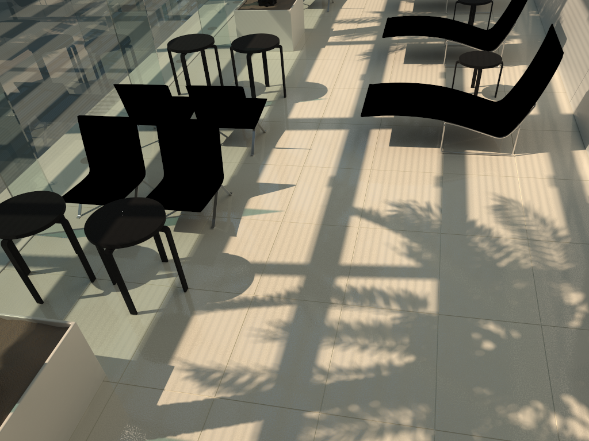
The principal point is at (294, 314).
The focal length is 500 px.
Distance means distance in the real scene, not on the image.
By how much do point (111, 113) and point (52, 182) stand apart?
153 centimetres

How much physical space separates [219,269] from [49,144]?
2.56m

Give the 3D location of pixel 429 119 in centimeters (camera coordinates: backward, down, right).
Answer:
(-671, -260, 180)

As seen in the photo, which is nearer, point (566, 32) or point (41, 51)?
point (41, 51)

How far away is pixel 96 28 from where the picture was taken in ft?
20.2

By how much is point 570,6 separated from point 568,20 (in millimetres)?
296

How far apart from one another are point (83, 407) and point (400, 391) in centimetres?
241

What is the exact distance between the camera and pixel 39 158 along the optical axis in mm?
5456

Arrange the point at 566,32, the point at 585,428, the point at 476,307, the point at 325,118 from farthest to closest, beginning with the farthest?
the point at 566,32 → the point at 325,118 → the point at 476,307 → the point at 585,428

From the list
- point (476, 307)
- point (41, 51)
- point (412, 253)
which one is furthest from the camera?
point (41, 51)

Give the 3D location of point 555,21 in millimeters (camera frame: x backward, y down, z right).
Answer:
(-8158, -4761, 4253)

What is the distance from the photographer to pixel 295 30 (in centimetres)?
876

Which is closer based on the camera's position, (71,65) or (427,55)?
(71,65)

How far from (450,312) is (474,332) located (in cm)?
28

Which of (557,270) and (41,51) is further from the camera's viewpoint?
(41,51)

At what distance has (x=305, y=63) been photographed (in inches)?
330

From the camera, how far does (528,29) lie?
344 inches

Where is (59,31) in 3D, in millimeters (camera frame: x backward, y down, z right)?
(-5550, -3124, -2600)

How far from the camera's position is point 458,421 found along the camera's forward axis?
11.7ft

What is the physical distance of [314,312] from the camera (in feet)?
14.4

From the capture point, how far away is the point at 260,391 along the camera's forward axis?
12.7 feet

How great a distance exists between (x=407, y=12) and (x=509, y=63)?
308cm

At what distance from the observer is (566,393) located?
3663 mm
